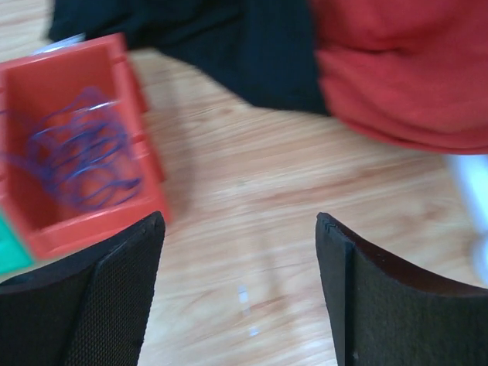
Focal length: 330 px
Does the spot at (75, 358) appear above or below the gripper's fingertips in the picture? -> below
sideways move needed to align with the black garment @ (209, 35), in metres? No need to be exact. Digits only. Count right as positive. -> -0.05
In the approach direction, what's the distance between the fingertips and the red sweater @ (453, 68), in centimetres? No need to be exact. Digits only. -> 18
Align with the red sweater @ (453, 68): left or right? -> right
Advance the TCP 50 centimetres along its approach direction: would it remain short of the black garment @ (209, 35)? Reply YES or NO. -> NO
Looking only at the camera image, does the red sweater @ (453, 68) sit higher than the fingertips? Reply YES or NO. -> YES
